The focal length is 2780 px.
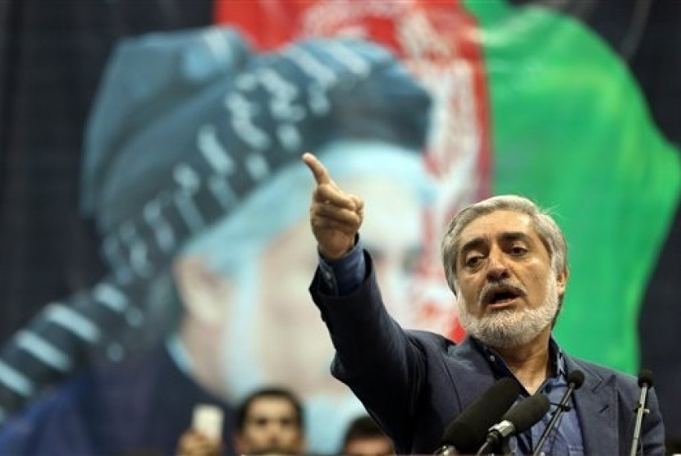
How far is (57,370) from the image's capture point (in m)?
10.7

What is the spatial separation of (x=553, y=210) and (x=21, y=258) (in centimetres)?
212

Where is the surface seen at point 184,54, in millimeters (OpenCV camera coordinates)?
(-615, -683, 10937)

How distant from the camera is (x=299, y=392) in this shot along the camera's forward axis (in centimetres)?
1037

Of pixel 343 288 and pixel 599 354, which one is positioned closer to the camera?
pixel 343 288

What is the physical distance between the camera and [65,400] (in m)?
10.7

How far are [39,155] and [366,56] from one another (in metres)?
1.35

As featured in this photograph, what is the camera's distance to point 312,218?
4.44 m

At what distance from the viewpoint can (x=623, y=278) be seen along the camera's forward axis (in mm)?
10531

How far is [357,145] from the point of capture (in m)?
10.7

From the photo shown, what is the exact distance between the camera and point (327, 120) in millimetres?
10750

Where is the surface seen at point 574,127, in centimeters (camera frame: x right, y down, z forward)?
(89, -38, 1059)

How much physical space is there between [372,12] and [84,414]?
75.1 inches

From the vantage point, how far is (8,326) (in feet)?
34.9

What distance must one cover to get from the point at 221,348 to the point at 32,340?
72cm

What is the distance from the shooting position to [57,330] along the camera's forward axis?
1070 centimetres

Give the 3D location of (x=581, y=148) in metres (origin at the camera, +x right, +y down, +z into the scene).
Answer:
(0.92, -0.30, 10.56)

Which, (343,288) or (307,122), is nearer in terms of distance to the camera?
(343,288)

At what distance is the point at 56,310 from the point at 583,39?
2287 mm

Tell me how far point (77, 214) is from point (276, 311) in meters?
0.91
